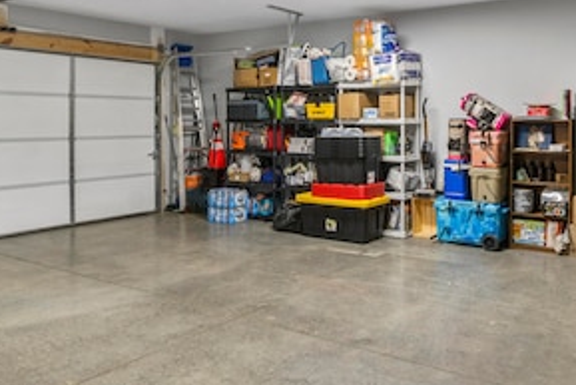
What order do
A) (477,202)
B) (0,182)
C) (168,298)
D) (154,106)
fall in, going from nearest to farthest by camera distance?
(168,298) → (477,202) → (0,182) → (154,106)

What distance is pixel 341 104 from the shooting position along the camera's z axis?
22.0ft

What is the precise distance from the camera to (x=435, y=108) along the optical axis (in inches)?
257

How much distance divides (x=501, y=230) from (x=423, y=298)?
197cm

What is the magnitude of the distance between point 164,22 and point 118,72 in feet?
3.31

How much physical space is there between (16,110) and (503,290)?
6.31 metres

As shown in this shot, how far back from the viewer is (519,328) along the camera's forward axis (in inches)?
139

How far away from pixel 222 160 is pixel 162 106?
1424 millimetres

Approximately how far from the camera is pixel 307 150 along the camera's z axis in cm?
745

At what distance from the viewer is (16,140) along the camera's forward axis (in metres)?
7.32

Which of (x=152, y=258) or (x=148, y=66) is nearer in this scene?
(x=152, y=258)

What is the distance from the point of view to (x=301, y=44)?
768cm

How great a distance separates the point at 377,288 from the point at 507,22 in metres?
3.60

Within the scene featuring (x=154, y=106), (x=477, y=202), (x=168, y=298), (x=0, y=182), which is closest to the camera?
(x=168, y=298)

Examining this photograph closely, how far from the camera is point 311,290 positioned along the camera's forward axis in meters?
4.59

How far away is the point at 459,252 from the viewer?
18.6 feet

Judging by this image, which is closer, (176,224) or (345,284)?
(345,284)

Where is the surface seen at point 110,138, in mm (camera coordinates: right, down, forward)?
(-2557, -865, 8230)

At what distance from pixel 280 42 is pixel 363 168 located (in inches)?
114

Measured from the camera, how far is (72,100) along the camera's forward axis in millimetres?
7749

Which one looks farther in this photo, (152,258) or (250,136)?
(250,136)

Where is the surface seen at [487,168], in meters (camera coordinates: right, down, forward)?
(2.29, -0.28, 5.70)

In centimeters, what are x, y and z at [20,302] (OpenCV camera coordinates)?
(-206, 82, 469)
